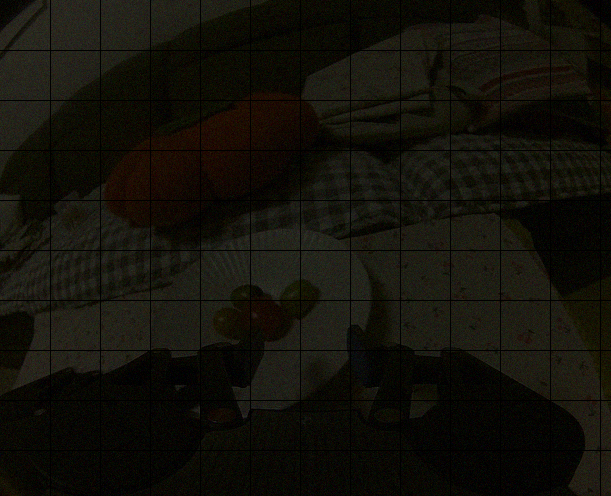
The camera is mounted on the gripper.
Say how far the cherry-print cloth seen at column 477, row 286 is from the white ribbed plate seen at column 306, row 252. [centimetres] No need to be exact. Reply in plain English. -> About 18 cm.
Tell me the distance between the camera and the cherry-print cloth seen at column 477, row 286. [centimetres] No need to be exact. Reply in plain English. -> About 24 cm from the camera.
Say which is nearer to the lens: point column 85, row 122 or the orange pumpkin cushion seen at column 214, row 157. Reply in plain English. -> That would be the orange pumpkin cushion seen at column 214, row 157.
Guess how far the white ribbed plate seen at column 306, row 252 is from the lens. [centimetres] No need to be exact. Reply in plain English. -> About 30 cm.
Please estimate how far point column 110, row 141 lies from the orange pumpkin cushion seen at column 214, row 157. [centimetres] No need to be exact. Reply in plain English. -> Best guess: 73 cm.
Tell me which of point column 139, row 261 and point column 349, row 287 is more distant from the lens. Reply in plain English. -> Point column 139, row 261 is the farther one.
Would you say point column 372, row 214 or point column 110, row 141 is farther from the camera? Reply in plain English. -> Point column 110, row 141 is further away.
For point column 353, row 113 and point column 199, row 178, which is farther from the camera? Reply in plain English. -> Probably point column 353, row 113.
